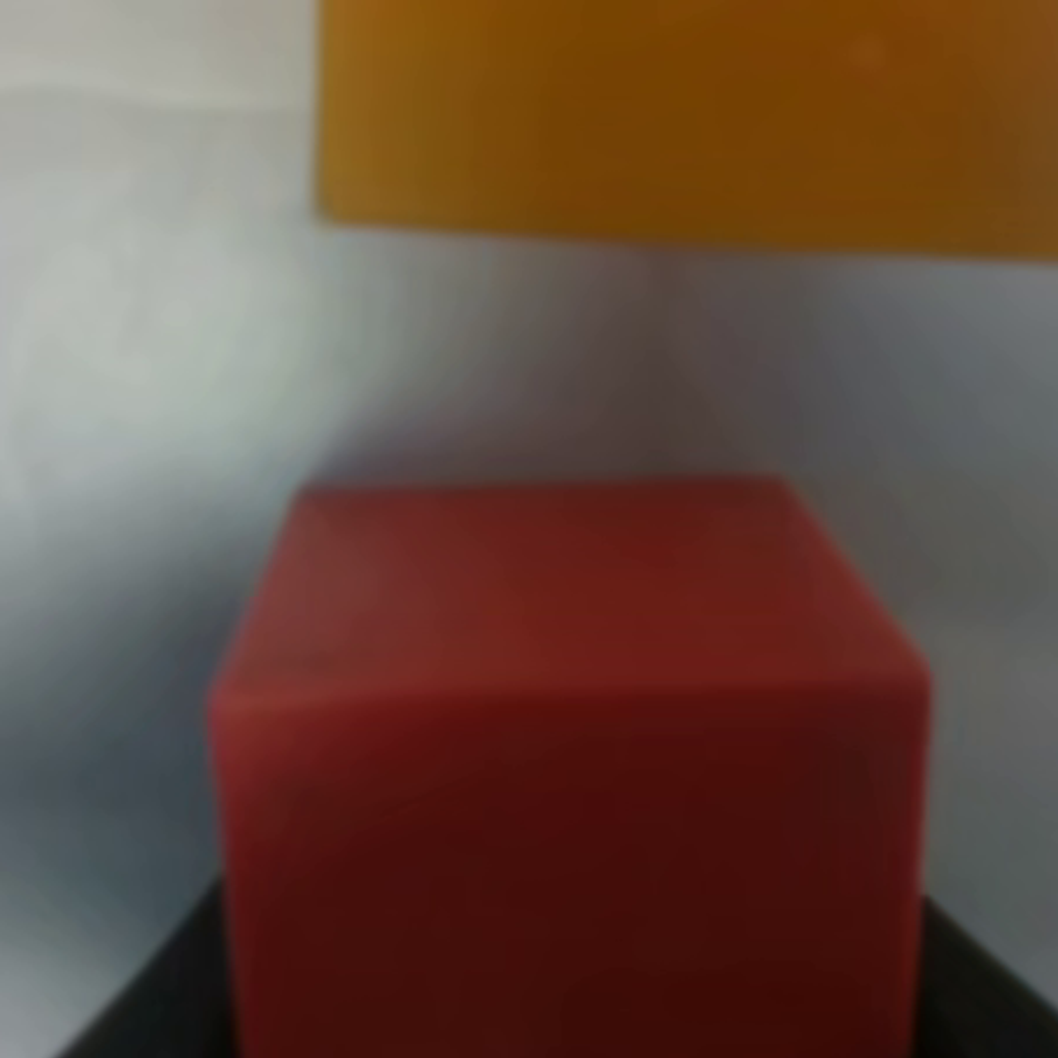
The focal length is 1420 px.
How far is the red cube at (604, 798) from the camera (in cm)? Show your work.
Actual size: about 4.3 cm
Opposite edges: (220, 798), (924, 798)
Apparent size = 924 - 220 = 704 px
Depth = focal length * actual size / apparent size = 1420 * 4.3 / 704 = 8.7 cm
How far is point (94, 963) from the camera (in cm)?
10.8
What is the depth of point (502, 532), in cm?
10.7
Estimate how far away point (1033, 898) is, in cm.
10.4
